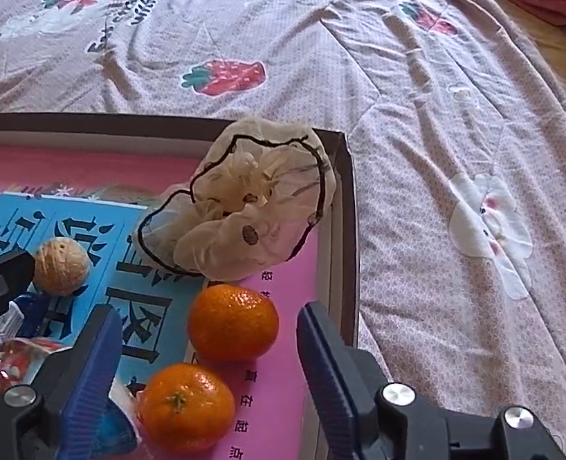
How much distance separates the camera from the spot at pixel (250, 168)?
Depth: 20.8 cm.
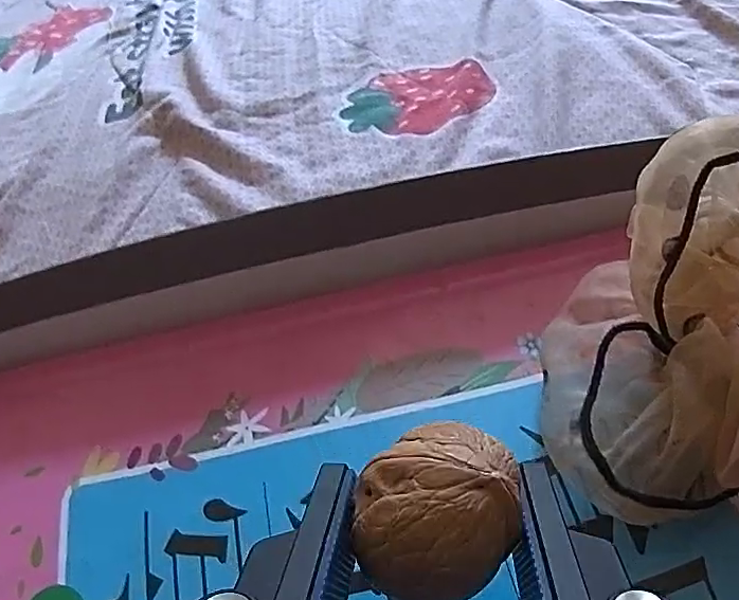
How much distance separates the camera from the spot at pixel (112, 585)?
Depth: 14.0 cm.
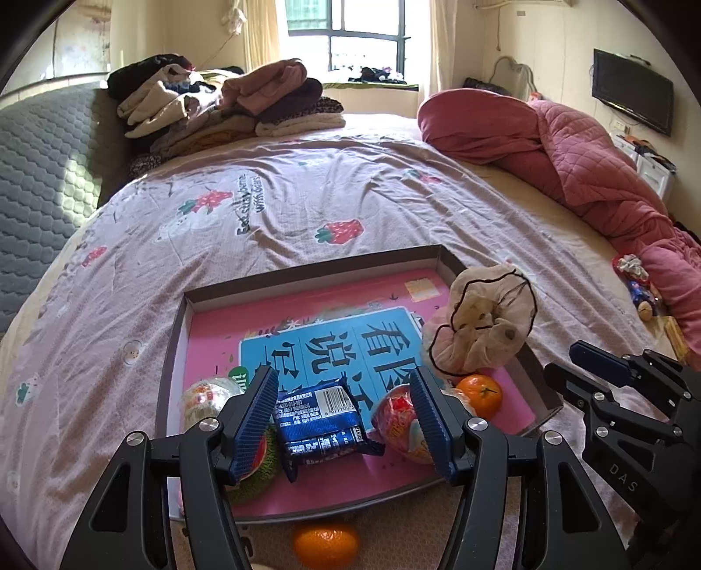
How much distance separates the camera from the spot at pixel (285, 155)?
Depth: 62.6 cm.
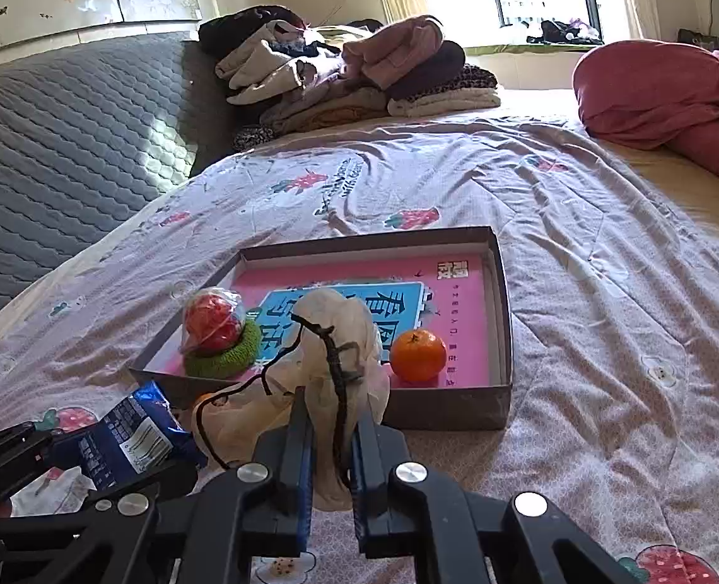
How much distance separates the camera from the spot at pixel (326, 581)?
Depth: 15.5 cm.
